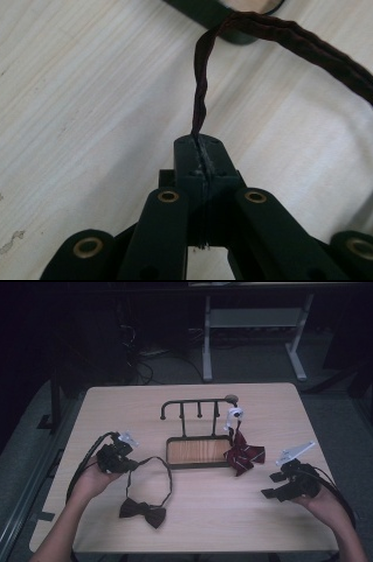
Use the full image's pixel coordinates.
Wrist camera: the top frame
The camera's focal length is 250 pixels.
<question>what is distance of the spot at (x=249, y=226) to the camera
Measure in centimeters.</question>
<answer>6.5</answer>
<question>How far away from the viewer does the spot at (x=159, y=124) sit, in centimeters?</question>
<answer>15.8</answer>
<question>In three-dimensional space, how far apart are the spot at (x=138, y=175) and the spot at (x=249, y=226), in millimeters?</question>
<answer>98</answer>
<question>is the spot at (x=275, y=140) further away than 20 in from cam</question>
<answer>No.</answer>
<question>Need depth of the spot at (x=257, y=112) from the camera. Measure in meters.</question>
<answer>0.161</answer>
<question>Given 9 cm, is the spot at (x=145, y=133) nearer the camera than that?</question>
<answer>No.</answer>
